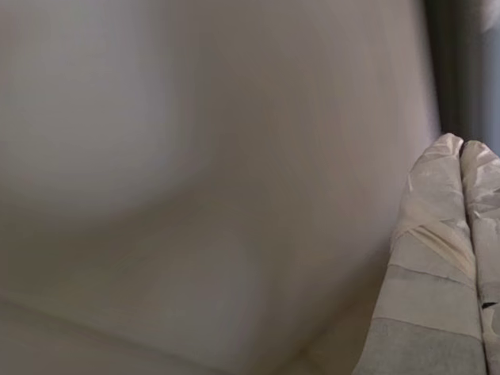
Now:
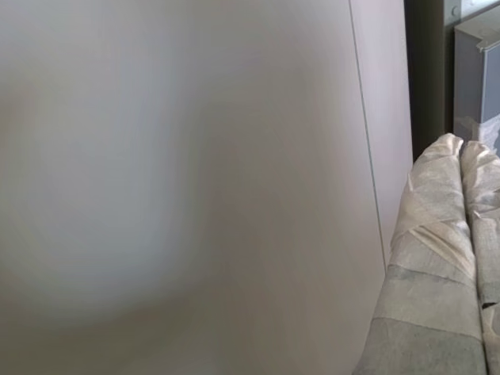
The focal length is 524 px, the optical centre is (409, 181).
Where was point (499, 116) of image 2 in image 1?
out of view
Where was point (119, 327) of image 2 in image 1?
[144, 218]
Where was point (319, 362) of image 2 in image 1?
[345, 224]
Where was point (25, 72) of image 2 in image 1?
out of view
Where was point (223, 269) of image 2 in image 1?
[234, 151]
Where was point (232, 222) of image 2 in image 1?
[234, 103]
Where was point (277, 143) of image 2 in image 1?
[266, 13]
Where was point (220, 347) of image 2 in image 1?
[247, 223]
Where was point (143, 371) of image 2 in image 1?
[177, 253]
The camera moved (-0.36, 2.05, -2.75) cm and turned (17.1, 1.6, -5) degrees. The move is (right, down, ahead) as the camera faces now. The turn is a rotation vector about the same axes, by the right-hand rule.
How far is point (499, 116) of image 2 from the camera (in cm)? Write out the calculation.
Match in image 1: out of view, so can't triangulate
Depth by eye ≈ 62.5 cm
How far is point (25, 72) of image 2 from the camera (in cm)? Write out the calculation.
Match in image 1: out of view, so can't triangulate
Depth by eye ≈ 34.8 cm
